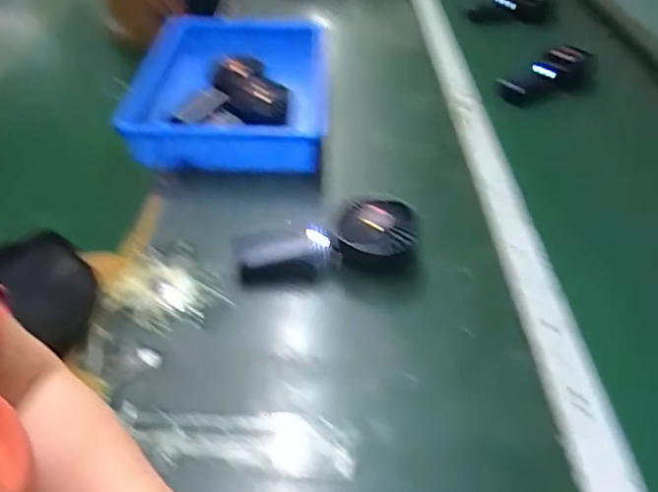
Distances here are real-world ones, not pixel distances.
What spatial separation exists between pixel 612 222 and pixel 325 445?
2.898 ft

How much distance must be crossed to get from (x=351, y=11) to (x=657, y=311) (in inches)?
34.99

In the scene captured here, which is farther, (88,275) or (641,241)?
(641,241)

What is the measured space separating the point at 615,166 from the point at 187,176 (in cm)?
75.0

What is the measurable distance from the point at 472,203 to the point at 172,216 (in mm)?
365

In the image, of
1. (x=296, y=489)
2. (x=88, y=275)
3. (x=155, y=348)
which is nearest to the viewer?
(x=296, y=489)

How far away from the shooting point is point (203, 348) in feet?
1.633

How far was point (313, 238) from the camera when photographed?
57.8 centimetres

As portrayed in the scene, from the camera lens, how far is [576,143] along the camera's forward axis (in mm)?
1013

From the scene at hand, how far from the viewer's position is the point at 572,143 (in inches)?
40.15

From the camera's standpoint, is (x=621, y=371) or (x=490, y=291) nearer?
(x=490, y=291)

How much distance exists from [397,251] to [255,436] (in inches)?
8.45

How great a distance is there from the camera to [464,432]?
1.427ft

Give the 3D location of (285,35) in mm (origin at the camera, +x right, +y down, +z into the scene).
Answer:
(-72, -346, 938)

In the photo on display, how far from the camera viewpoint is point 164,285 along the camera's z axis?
0.551 meters

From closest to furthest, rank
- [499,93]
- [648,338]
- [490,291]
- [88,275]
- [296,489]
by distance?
[296,489]
[490,291]
[88,275]
[499,93]
[648,338]

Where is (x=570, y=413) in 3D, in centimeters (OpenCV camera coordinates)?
(19.7, 13.7, 46.4)

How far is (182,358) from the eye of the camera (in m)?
0.490

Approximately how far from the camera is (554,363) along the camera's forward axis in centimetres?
49.8

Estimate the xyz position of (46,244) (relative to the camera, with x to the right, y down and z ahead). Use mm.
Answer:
(-395, -2, 797)

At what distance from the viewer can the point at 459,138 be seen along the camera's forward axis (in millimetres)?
814

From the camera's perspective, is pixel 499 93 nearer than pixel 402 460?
No

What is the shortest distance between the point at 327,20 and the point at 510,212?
824mm
